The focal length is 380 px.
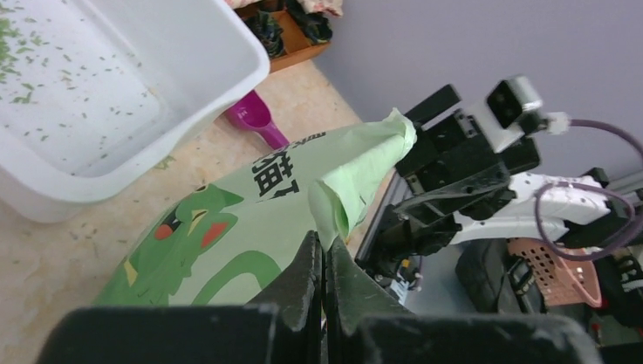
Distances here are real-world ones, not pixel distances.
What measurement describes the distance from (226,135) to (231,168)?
55 millimetres

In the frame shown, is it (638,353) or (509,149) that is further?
(638,353)

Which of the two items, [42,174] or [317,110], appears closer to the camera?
[42,174]

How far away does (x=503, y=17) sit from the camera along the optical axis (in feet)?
2.376

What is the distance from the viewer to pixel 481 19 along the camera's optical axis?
74.1 centimetres

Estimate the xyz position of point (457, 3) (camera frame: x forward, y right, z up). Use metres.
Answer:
(0.741, 0.267, 0.350)

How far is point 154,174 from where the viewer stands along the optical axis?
46.8 centimetres

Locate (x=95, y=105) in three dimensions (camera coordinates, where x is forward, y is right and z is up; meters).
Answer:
(0.449, -0.268, 0.091)

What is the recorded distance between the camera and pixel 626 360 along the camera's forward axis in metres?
3.572

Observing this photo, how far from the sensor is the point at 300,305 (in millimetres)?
77

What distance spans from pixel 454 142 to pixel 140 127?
378 millimetres

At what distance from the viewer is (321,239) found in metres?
0.131

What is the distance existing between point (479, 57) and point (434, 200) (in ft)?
1.753

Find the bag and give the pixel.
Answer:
[211, 236]

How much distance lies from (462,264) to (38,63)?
836 millimetres

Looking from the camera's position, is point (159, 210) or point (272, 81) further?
point (272, 81)

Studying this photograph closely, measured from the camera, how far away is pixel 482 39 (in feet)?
2.489

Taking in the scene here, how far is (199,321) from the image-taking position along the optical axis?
3.3cm
